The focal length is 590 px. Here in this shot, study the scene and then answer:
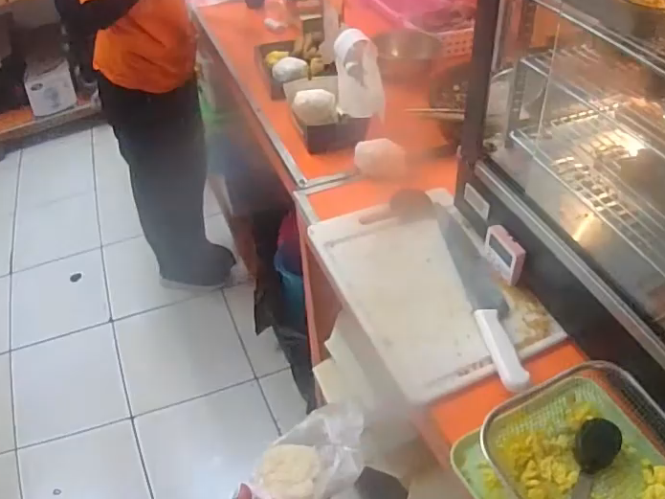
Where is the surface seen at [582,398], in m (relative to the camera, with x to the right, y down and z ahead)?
(0.297, 0.186, 0.650)

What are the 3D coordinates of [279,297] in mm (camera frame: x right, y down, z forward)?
(-159, 143, 1741)

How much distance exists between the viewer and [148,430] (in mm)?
1584

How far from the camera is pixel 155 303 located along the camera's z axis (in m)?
1.860

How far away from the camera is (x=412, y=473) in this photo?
105.4 centimetres

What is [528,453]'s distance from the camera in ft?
1.994

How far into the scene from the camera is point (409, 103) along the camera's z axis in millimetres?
1133

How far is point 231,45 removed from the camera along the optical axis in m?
1.543

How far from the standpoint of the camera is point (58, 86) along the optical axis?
8.343 ft

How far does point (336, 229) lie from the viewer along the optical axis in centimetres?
89.9

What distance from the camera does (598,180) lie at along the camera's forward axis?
76.5 centimetres

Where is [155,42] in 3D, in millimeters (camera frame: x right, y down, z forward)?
(-466, -519, 1399)

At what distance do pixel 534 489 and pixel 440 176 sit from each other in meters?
0.554

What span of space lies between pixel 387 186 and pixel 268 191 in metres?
0.840
